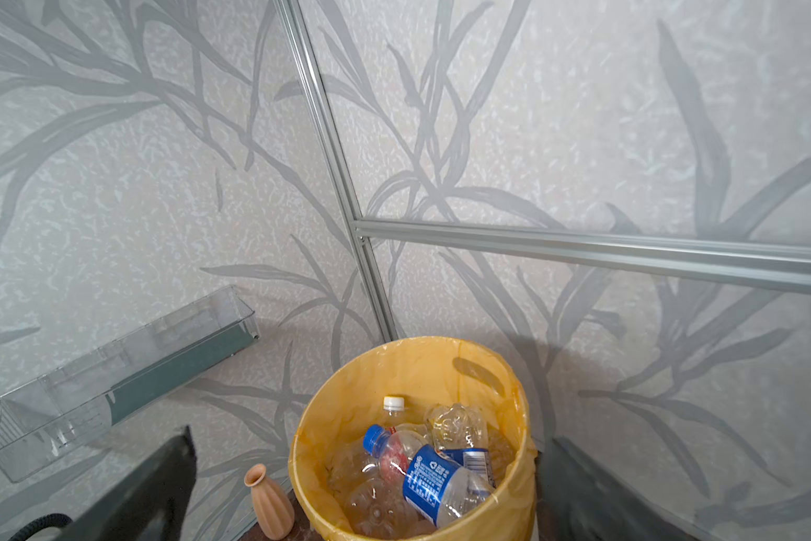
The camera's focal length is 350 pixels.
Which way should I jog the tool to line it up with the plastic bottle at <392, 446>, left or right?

Right, no doubt.

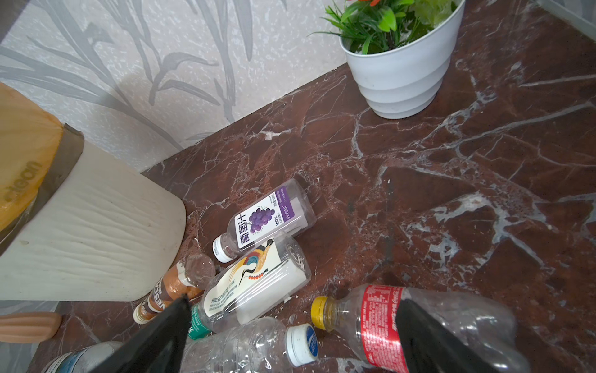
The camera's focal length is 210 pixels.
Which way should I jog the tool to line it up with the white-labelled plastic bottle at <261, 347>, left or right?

Left, no doubt.

